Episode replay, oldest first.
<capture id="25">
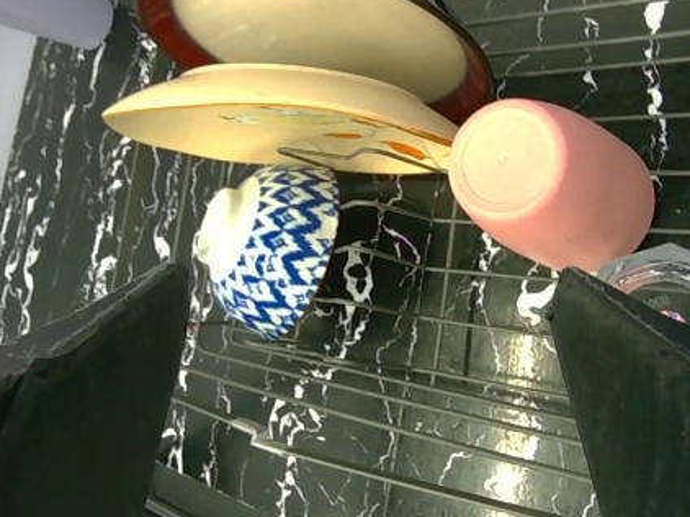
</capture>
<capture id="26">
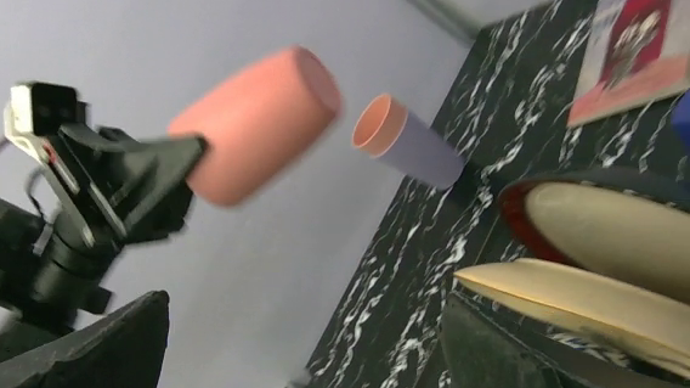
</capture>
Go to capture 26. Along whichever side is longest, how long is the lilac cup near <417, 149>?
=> It's 6.9 inches long.
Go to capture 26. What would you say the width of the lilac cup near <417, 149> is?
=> About 2.9 inches, judging by the image.
